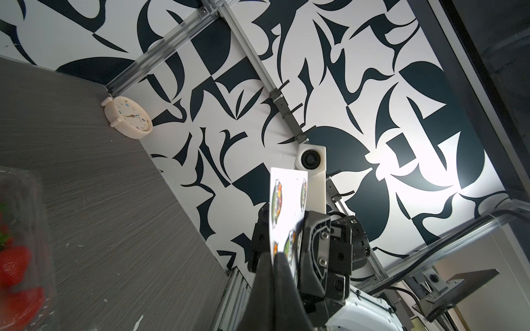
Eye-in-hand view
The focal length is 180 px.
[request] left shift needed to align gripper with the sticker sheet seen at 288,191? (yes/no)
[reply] No
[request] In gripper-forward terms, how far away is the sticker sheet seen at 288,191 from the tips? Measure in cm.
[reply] 2.4 centimeters
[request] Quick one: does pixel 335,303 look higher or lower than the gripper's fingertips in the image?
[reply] Lower
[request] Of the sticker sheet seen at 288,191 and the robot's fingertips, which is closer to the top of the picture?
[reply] The sticker sheet seen at 288,191
